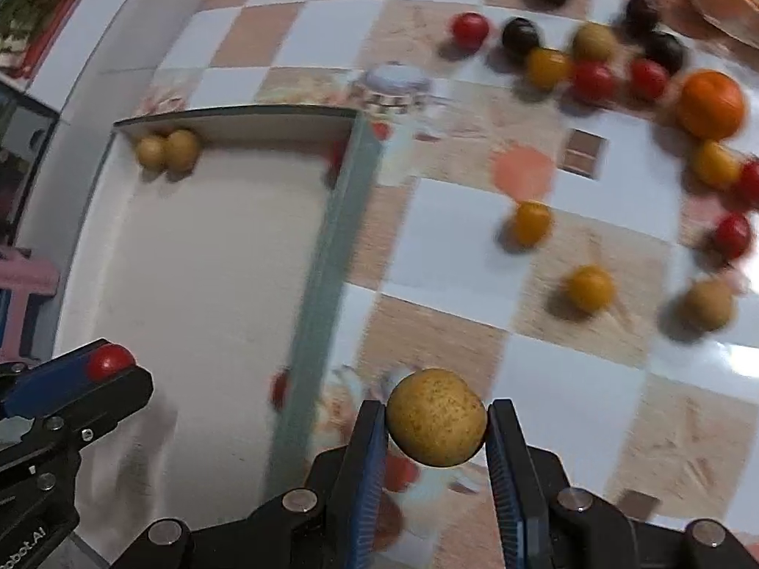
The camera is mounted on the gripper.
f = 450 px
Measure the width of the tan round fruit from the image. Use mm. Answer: 26
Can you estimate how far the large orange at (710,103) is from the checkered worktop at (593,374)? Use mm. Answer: 142
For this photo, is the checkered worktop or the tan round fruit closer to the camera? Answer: tan round fruit
